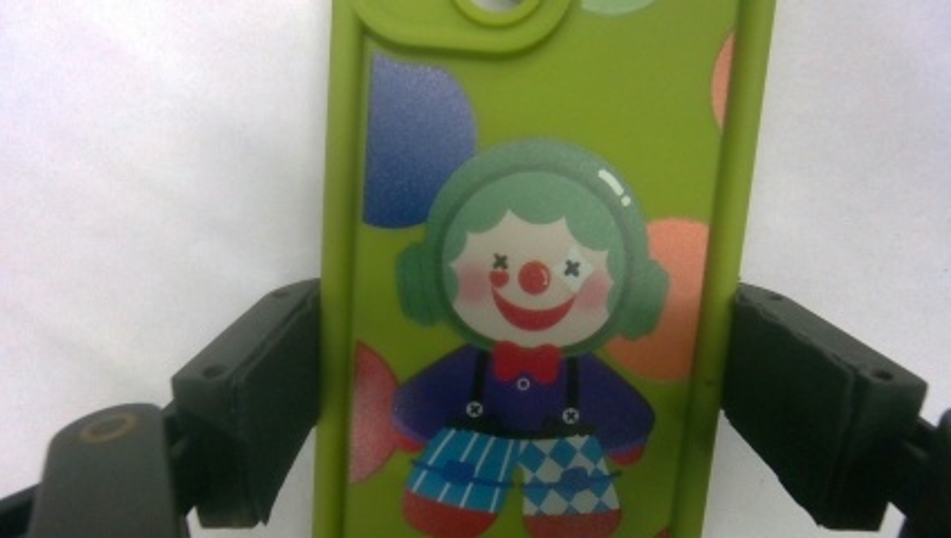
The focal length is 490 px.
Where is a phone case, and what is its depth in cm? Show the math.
Position in the image: (543, 122)
Edge pixels: (323, 261), (737, 275)
Size in pixels = √((737 - 323)² + (275 - 261)²) = 414 px
Physical size ≈ 6.7 cm
Depth = focal length · physical size / size in pixels = 490 · 6.7 / 414 = 7.9 cm
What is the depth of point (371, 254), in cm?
7.9
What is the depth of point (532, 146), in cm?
7.6
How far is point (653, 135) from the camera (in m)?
0.08
